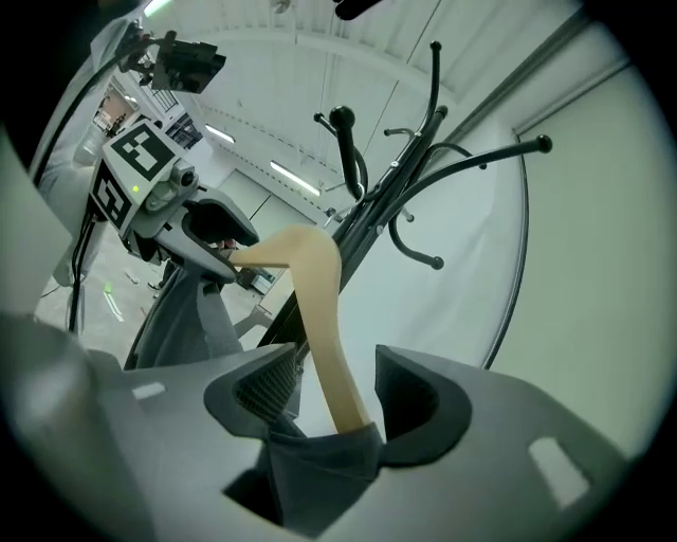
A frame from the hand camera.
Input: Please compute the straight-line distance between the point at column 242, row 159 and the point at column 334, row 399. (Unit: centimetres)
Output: 613 centimetres
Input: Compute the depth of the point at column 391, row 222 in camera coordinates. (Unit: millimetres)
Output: 217 millimetres
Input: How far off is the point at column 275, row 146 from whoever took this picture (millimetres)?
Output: 2636 millimetres
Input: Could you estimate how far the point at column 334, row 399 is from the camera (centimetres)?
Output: 9 centimetres
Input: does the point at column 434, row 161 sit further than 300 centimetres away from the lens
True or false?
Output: false
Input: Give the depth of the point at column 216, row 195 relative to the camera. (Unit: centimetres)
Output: 16 centimetres
